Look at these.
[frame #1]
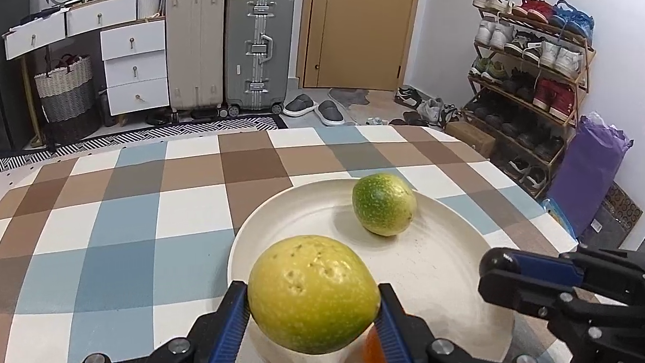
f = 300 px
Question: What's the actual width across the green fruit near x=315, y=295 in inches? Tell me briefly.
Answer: 1.8 inches or so.

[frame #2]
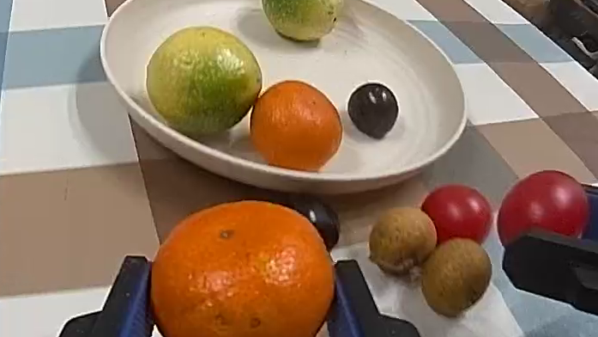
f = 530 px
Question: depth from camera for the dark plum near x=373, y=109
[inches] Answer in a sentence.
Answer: I'd estimate 10.1 inches.

